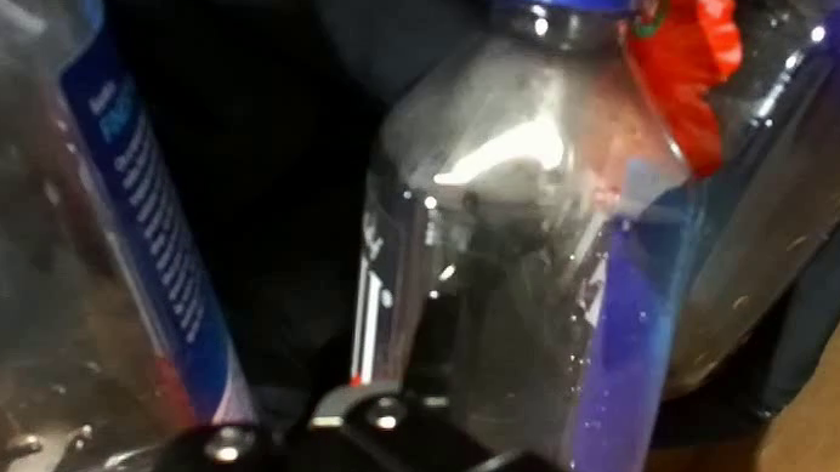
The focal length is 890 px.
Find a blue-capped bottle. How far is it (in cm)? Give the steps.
Pixel: (529, 209)
Opposite edges: (381, 139), (697, 211)
Size in the image = sqrt((697 - 381)**2 + (211 - 139)**2) = 324 px
Physical size ~ 6.3 cm
Distance from the camera = focal length * physical size / size in the image = 890 * 6.3 / 324 = 17.3 cm
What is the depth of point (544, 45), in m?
0.16
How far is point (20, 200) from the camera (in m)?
0.14
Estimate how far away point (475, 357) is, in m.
0.17
